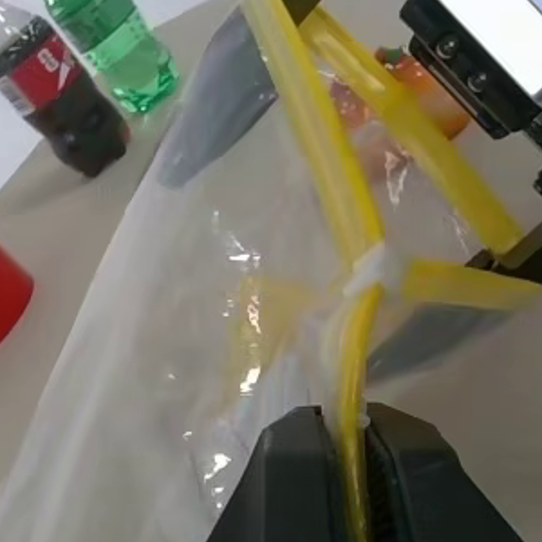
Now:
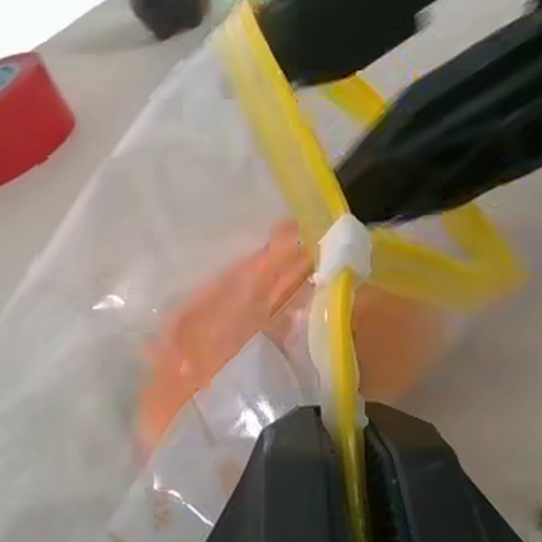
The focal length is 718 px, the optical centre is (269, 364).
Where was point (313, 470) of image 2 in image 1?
on the gripper
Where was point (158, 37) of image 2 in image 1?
[89, 175]
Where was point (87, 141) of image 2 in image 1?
[50, 295]
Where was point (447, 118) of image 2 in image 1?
moved
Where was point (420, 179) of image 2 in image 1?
moved
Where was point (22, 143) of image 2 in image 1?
out of view
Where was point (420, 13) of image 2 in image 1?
moved
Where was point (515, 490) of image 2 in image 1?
out of view
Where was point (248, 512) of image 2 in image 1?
on the gripper
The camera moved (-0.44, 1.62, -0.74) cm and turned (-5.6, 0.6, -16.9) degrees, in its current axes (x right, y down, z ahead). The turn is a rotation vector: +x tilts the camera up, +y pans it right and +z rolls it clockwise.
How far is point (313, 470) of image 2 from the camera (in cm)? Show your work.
Same point in image 1: it moves with the camera, so can't triangulate
Depth ~ 7.4 cm
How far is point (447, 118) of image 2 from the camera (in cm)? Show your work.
Same point in image 1: it moved, so can't triangulate
Depth ~ 12.8 cm
